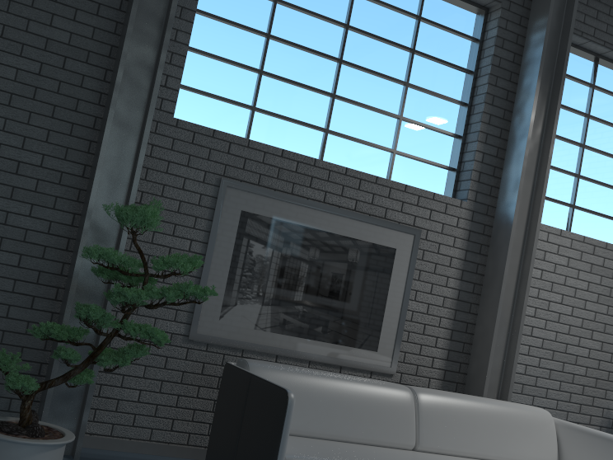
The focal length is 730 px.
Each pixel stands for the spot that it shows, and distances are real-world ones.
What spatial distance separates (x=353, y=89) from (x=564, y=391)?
2796 millimetres

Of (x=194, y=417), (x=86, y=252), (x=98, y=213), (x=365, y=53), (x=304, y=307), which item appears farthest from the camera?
(x=365, y=53)

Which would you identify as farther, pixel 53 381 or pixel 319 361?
pixel 319 361

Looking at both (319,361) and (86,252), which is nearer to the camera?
(86,252)

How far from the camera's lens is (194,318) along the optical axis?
4393 mm

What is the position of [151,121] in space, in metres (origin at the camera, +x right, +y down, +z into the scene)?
(-0.86, -0.60, 4.02)

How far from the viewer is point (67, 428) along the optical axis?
3.88 meters

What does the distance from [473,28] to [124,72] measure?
2.81 metres

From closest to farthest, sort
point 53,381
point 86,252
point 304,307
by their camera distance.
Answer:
point 86,252 < point 53,381 < point 304,307

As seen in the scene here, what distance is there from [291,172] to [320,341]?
1.11m

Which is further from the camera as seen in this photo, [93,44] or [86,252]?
[93,44]

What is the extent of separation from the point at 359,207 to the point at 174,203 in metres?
1.27

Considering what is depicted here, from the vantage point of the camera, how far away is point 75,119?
4134 millimetres

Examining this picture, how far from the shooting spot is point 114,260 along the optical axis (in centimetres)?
296

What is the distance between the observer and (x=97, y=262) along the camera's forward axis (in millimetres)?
3024

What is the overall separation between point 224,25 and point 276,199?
118cm

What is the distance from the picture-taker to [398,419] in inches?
161

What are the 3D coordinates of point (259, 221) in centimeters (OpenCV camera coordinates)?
(-29, -5, 459)

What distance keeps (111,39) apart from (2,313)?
5.54 ft

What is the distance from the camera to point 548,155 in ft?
17.2

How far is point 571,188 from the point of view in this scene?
5.97 m

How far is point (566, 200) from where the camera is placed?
5944 millimetres

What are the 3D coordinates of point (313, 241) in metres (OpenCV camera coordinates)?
(0.04, 0.08, 4.75)
